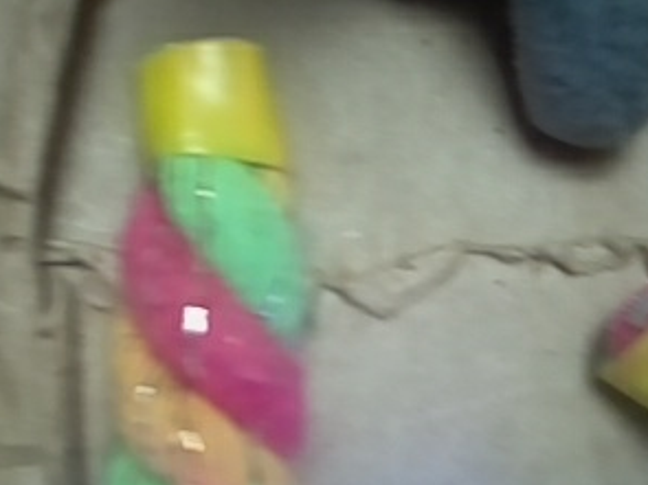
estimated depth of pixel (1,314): 0.063 meters.
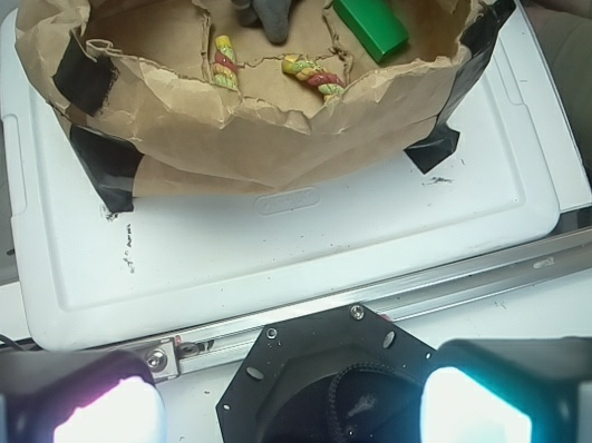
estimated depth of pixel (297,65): 0.283 meters.
